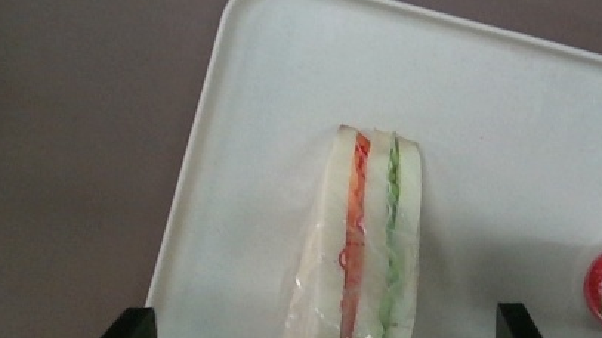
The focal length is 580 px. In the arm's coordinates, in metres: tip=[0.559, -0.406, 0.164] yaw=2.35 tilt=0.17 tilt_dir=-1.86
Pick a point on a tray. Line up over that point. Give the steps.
Tray: pixel (524, 111)
Spot straight below the gripper: (356, 211)
Error right in the picture ≈ 0.088 m
Error up in the picture ≈ 0.044 m
Picture right, in the arm's axes = (cos(yaw), sin(yaw)) = (cos(2.35), sin(2.35)) = (-0.703, 0.711)
Picture up, in the arm's axes = (-sin(yaw), cos(yaw)) = (-0.711, -0.703)
Move = error right × picture right + error up × picture up = 0.088 × (-0.703, 0.711) + 0.044 × (-0.711, -0.703) = (-0.093, 0.032) m
New position = tip + move = (0.559, -0.406) + (-0.093, 0.032) = (0.466, -0.374) m
Length of the move = √((-0.093)² + 0.032²) = 0.098 m
Lined up to begin with (within 0.02 m)? 0.098 ≥ 0.02, so no
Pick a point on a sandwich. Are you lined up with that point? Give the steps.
Sandwich: pixel (361, 288)
Spot straight below the gripper: (356, 211)
Error right in the picture ≈ 0.004 m
Error up in the picture ≈ -0.028 m
Picture right, in the arm's axes = (cos(yaw), sin(yaw)) = (cos(2.35), sin(2.35)) = (-0.703, 0.711)
Picture up, in the arm's axes = (-sin(yaw), cos(yaw)) = (-0.711, -0.703)
Move = error right × picture right + error up × picture up = 0.004 × (-0.703, 0.711) + (-0.028) × (-0.711, -0.703) = (0.017, 0.023) m
New position = tip + move = (0.559, -0.406) + (0.017, 0.023) = (0.576, -0.383) m
Length of the move = √(0.017² + 0.023²) = 0.029 m
Lined up (within 0.02 m)? 0.029 ≥ 0.02, so no
